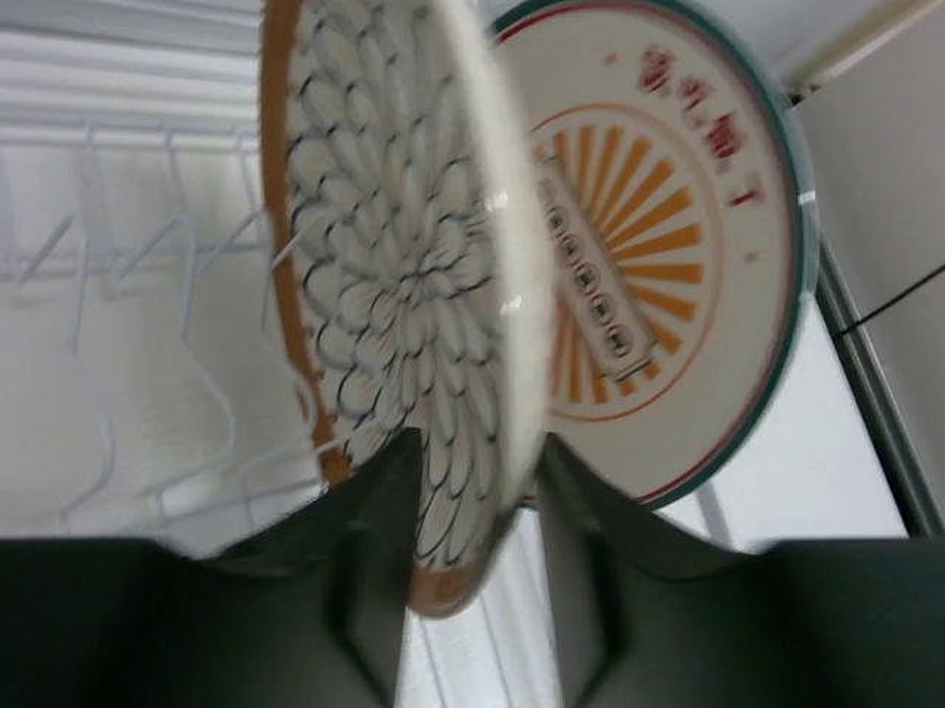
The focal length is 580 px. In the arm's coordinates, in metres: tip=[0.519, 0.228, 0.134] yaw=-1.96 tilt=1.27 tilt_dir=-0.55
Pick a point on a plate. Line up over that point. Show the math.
Plate: at (674, 195)
Where the gripper would land: (472, 445)
Offset right in the picture ≈ 0.070 m
Offset up in the picture ≈ 0.091 m
Picture right, in the arm's axes = (cos(yaw), sin(yaw)) = (cos(-1.96), sin(-1.96)) = (-0.379, -0.925)
Picture up, in the arm's axes = (-sin(yaw), cos(yaw)) = (0.925, -0.379)
Move = offset right × picture right + offset up × picture up = 0.070 × (-0.379, -0.925) + 0.091 × (0.925, -0.379) = (0.058, -0.099) m
Goal = tip + move = (0.519, 0.228) + (0.058, -0.099) = (0.577, 0.129) m
Length of the move = √(0.058² + (-0.099)²) = 0.115 m
Already lined up (within 0.02 m)? 0.115 ≥ 0.02, so no
